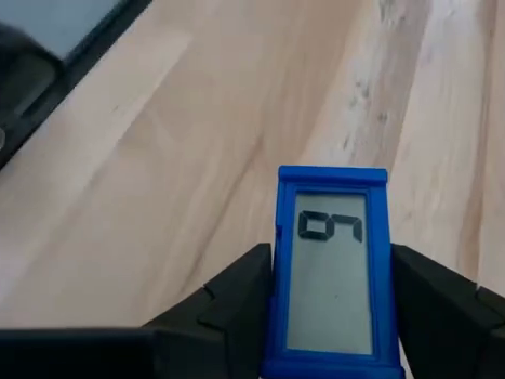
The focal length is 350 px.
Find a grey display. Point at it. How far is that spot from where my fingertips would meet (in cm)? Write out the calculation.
Where the fingertips would meet: pixel (326, 257), depth ≈ 10.9 cm
Grey display: pixel (330, 328), depth ≈ 8.9 cm
Forward = object depth - fingertip depth = 8.9 - 10.9 = -2.0 cm
Right of the fingertips ≈ -0.1 cm
Down from the fingertips ≈ 1.5 cm
Distance = sqrt(forward^2 + right^2 + down^2) = sqrt((-2.0)^2 + (-0.1)^2 + 1.5^2) = 2.5 cm
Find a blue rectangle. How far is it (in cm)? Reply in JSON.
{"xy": [289, 364], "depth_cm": 8.3}
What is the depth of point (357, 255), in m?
0.098
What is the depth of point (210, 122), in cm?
17.8
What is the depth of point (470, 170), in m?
0.173
